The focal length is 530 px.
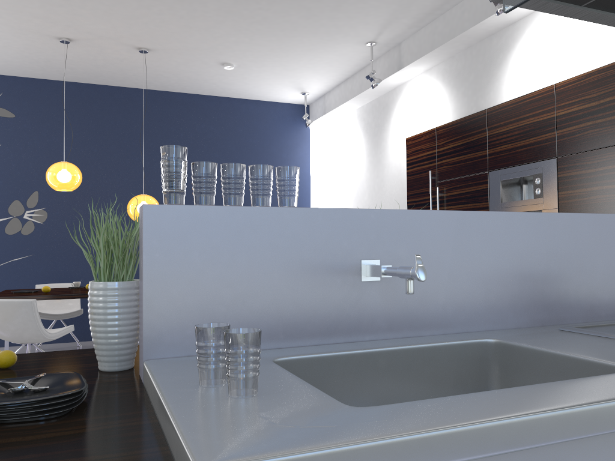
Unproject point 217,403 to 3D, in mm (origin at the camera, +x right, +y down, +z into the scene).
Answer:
(-159, 304, 936)

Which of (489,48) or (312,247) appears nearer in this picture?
(312,247)

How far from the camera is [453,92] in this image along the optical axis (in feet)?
18.3

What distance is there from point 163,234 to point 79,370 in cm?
47

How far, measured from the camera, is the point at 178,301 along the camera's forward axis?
1368 mm

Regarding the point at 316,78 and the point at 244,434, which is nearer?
the point at 244,434

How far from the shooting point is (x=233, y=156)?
7997mm

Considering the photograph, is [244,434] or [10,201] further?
[10,201]

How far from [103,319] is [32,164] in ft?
21.1

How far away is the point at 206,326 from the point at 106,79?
22.5 feet

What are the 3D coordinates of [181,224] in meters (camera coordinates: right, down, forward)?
(-0.33, -0.01, 1.38)

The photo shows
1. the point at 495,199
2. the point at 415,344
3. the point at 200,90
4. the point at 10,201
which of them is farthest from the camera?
the point at 200,90

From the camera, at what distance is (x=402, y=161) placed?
257 inches

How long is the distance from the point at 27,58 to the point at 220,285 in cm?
620

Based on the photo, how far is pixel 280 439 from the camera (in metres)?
0.76

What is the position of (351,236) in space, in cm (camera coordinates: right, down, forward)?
(13, 2, 156)

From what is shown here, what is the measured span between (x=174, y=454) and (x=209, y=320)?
23.0 inches

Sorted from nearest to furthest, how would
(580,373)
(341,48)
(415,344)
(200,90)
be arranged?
(580,373) < (415,344) < (341,48) < (200,90)

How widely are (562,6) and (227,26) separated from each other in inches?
166

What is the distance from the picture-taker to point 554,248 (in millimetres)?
1860

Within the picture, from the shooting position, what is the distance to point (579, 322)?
1.89 meters

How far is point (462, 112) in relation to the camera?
5.46 metres

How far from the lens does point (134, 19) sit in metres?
5.30
